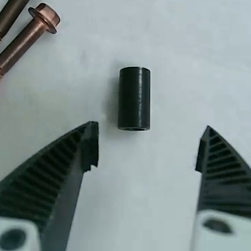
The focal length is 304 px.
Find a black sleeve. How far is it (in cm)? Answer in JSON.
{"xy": [135, 97], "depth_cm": 16.5}
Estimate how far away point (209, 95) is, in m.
0.184
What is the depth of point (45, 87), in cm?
17.9
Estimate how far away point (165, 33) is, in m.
0.192
